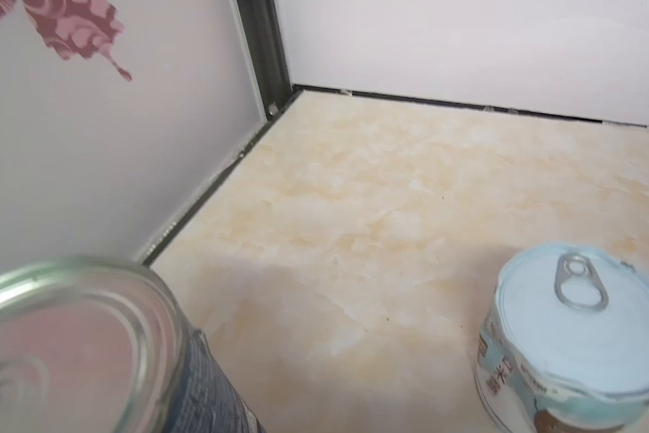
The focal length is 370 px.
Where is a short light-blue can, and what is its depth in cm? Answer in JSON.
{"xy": [589, 340], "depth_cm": 15.4}
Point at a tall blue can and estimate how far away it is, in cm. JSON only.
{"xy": [217, 415], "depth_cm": 12.6}
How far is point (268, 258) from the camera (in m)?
0.27
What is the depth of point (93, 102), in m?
0.28
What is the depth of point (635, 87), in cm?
37.8
